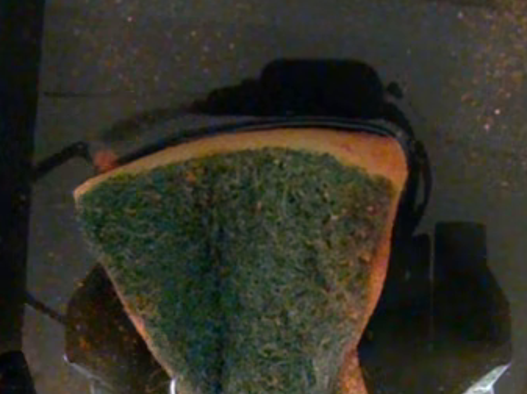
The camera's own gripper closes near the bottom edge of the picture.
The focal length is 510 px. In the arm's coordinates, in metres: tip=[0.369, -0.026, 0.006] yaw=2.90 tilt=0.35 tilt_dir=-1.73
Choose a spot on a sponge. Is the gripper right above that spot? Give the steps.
Sponge: pixel (235, 225)
Where the gripper would land: (283, 378)
Offset right in the image ≈ -0.008 m
Offset up in the image ≈ 0.030 m
Image right, in the arm's axes = (cos(yaw), sin(yaw)) = (cos(2.90), sin(2.90)) = (-0.971, 0.239)
Image up, in the arm's axes = (-sin(yaw), cos(yaw)) = (-0.239, -0.971)
Move = offset right × image right + offset up × image up = -0.008 × (-0.971, 0.239) + 0.030 × (-0.239, -0.971) = (0.001, -0.031) m
Goal = tip + move = (0.369, -0.026) + (0.001, -0.031) = (0.370, -0.057) m
Length of the move = √(0.001² + (-0.031)²) = 0.031 m
Lined up (within 0.02 m)? 0.031 ≥ 0.02, so no
